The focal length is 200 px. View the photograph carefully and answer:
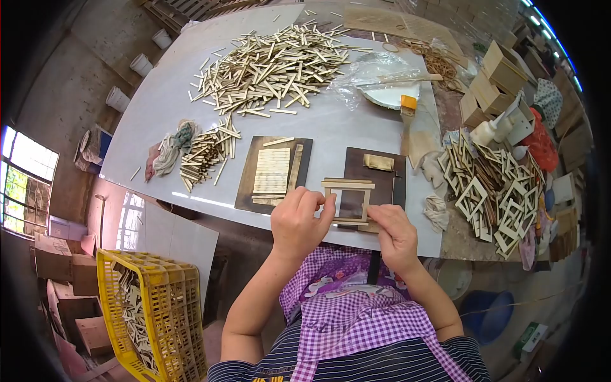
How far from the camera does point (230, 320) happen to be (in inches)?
11.79

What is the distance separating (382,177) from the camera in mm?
408

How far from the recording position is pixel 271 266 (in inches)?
11.93

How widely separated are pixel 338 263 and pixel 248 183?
31.9 centimetres

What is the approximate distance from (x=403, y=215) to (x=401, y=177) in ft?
0.45

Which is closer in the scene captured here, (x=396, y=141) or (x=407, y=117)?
(x=407, y=117)

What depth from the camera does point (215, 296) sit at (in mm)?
1041

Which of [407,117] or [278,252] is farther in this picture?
[407,117]

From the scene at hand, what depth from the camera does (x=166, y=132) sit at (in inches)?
22.14

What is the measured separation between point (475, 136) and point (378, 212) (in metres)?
0.43

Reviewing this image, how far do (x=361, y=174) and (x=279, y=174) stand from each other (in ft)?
0.61

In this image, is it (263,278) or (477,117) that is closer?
(263,278)

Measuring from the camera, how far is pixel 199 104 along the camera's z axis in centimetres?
57.1

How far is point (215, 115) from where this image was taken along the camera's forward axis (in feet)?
1.80

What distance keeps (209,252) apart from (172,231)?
0.23 meters

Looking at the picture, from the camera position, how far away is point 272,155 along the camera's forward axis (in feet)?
1.52

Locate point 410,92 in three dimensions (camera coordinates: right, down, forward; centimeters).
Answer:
(29.6, -27.8, 41.1)

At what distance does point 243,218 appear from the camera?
440 millimetres

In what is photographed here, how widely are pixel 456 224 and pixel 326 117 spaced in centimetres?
43.6

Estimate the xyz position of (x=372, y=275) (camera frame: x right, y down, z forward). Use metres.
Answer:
(0.179, 0.198, 0.430)

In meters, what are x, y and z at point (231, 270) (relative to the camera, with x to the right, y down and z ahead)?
(-0.409, 0.447, 1.057)
